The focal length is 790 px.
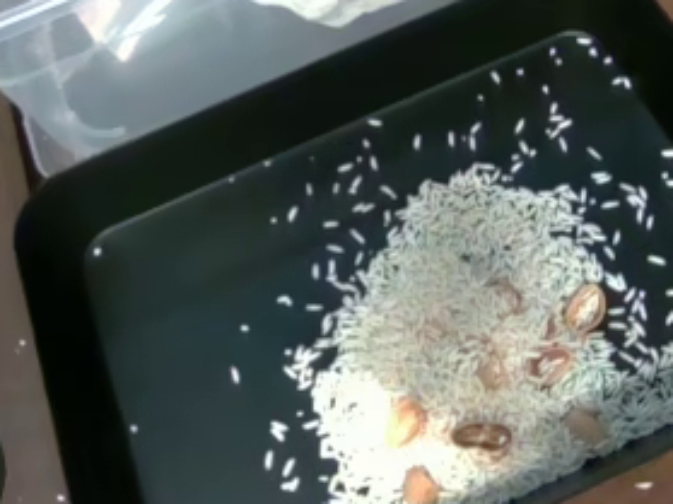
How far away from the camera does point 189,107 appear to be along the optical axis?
349 mm

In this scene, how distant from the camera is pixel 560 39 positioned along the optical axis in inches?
13.17

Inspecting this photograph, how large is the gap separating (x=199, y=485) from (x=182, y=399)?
0.03m

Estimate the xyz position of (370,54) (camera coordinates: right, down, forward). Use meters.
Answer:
(0.014, -0.082, 0.319)

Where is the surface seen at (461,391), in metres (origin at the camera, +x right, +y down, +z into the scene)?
(0.047, 0.051, 0.291)

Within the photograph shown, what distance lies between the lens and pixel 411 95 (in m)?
0.34

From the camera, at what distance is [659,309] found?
28.8 centimetres

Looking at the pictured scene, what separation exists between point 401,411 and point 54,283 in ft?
0.48

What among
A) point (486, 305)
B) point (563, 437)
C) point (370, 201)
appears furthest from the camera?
point (370, 201)

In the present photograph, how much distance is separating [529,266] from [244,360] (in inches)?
4.58

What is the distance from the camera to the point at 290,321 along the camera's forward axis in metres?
0.31

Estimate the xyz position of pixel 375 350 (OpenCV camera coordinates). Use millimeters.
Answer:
(15, 37, 302)

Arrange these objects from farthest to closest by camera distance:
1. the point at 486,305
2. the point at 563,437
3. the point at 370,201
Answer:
the point at 370,201
the point at 486,305
the point at 563,437

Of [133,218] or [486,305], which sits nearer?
[486,305]

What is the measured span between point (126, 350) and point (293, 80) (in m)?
0.13

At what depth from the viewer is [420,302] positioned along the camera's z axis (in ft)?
1.00

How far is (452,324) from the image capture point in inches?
11.82

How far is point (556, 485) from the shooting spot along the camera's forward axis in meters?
0.28

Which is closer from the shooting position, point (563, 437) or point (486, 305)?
point (563, 437)

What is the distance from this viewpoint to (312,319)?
31.1 centimetres

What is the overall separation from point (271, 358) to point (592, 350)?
121mm

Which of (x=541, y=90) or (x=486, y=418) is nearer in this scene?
(x=486, y=418)

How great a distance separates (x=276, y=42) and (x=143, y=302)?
126 mm
